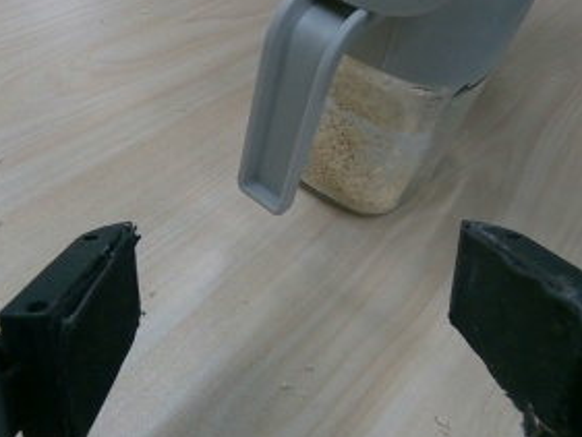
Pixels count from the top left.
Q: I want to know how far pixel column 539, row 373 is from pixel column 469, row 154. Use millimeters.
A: Around 185 mm, point to point.
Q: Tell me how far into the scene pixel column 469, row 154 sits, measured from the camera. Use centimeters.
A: I'd say 24.3 cm.
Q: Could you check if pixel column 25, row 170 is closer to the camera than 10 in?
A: Yep.
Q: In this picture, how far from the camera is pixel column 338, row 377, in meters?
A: Roughly 0.153 m from the viewpoint.
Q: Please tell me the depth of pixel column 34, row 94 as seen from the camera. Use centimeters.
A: It's about 21.4 cm away.
